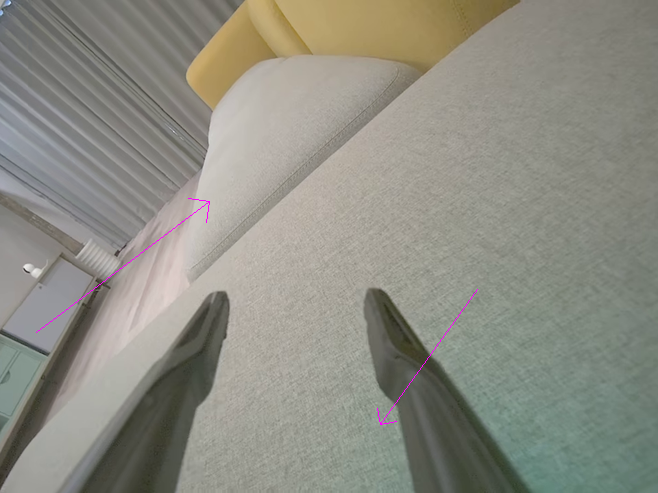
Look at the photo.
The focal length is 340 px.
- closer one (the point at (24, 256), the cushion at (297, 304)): the cushion at (297, 304)
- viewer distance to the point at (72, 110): 307 cm
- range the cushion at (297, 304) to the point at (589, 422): 16 cm
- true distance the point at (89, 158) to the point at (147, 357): 386 cm
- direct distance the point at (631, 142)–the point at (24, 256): 372 cm
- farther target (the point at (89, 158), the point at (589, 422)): the point at (89, 158)
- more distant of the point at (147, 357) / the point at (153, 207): the point at (153, 207)
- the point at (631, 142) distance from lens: 17 cm
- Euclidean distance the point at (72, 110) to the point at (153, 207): 117 cm
